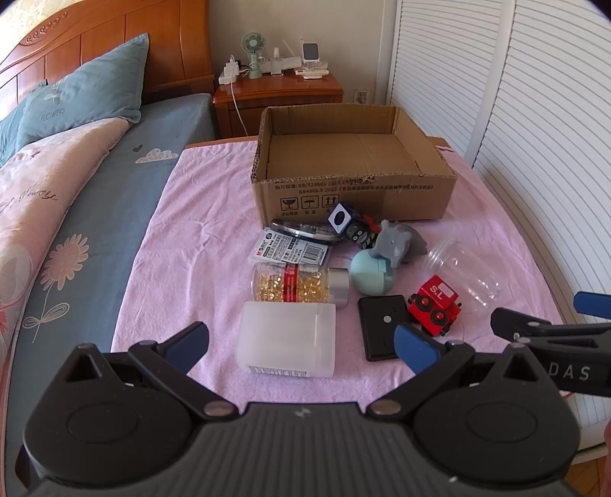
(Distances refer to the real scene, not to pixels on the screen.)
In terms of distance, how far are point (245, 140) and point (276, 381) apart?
0.448 m

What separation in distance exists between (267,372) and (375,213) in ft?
0.752

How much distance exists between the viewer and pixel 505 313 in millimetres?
138

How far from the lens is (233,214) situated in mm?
380

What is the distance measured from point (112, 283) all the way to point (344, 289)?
0.396 m

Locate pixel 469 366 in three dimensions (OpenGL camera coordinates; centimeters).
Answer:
(5.6, -3.6, -7.7)

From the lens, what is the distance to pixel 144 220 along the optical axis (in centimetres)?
51.0

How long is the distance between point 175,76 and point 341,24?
78.9cm

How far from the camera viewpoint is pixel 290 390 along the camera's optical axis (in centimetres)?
23.6

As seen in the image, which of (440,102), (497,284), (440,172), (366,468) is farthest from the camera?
(440,102)

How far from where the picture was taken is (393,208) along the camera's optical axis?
341 millimetres

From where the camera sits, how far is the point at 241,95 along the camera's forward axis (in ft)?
2.897

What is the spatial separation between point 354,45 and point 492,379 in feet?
4.850

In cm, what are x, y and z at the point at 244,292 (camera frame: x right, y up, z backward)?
(-6.2, -3.9, -30.5)

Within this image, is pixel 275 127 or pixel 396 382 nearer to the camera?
pixel 396 382

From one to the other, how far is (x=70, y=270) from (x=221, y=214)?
35.8 cm

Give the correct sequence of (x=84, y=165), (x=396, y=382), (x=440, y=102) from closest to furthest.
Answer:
(x=396, y=382) → (x=84, y=165) → (x=440, y=102)

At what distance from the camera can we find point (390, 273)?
291 mm

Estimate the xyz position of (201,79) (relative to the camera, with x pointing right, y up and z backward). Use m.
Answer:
(-0.407, 0.722, -0.948)

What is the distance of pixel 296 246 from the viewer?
13.01 inches

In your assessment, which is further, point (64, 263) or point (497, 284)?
point (64, 263)

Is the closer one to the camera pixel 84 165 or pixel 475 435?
pixel 475 435

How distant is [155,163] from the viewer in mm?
648
